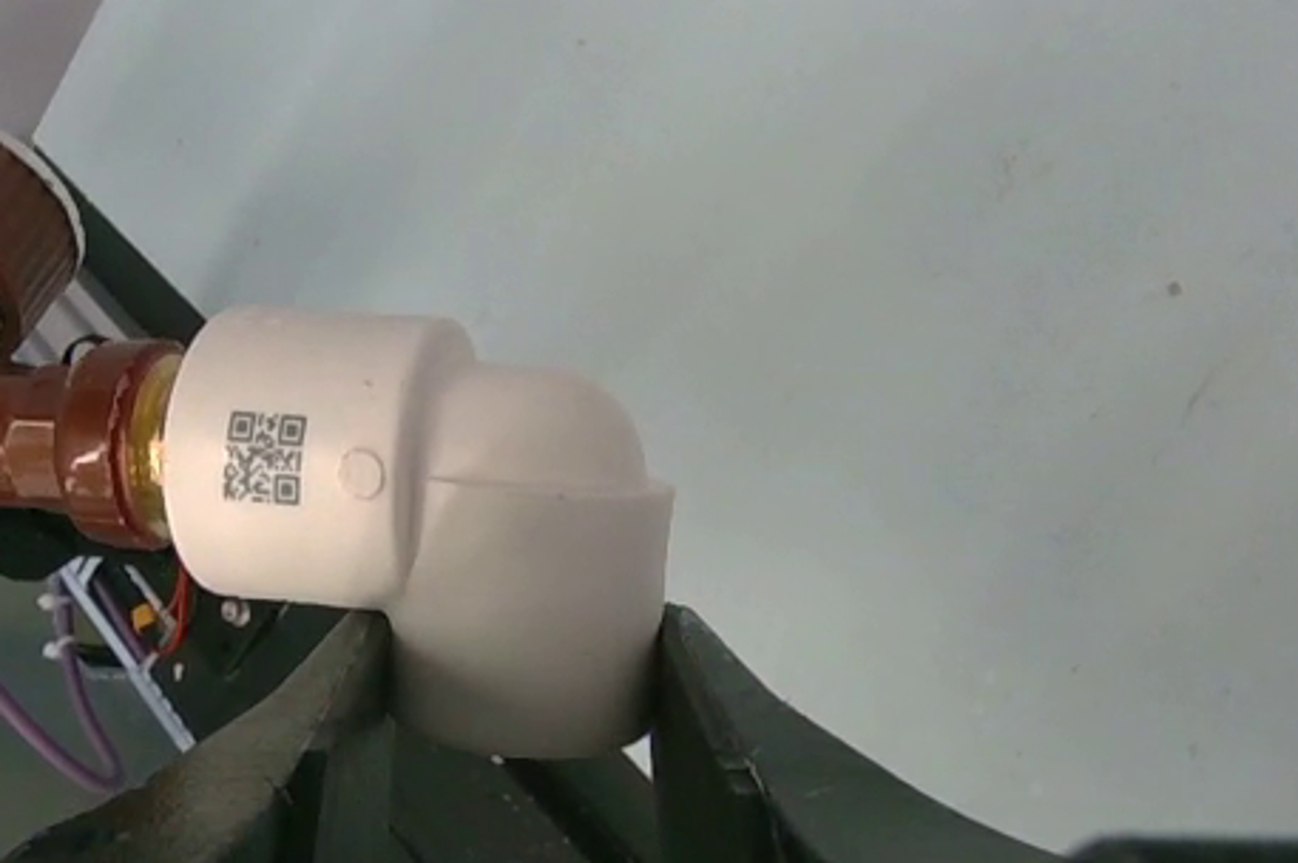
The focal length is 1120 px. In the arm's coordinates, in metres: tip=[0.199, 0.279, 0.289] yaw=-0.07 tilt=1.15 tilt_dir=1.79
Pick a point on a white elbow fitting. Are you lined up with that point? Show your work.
White elbow fitting: pixel (356, 464)
Spot straight below the gripper: (526, 617)
Error right in the image ≈ 0.000 m
Error up in the image ≈ 0.015 m
Image right, in the arm's axes = (cos(yaw), sin(yaw)) = (cos(-0.07), sin(-0.07)) = (0.998, -0.070)
Image up, in the arm's axes = (-sin(yaw), cos(yaw)) = (0.070, 0.998)
Move = error right * image right + error up * image up = 0.000 * (0.998, -0.070) + 0.015 * (0.070, 0.998) = (0.001, 0.015) m
New position = tip + move = (0.199, 0.279) + (0.001, 0.015) = (0.200, 0.294) m
Distance to move = sqrt(0.001^2 + 0.015^2) = 0.015 m
Lined up (within 0.02 m)? 0.015 < 0.02, so yes
